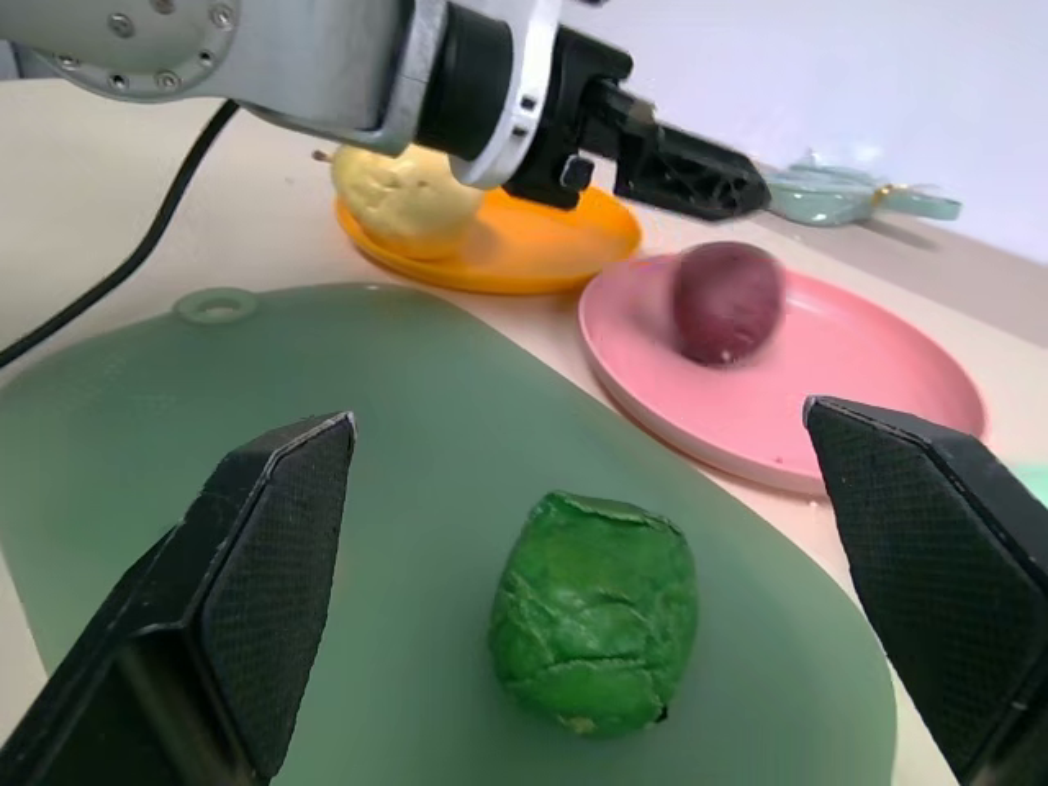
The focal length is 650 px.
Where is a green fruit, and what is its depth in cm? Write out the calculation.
Position in the image: (591, 609)
Edge pixels: (557, 721), (635, 506)
Apparent size = √((635 - 557)² + (721 - 506)²) = 229 px
Actual size ≈ 5.7 cm
Distance = focal length · actual size / apparent size = 650 · 5.7 / 229 = 16.2 cm
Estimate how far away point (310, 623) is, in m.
0.079
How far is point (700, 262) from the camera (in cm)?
31.7
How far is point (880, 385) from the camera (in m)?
0.328
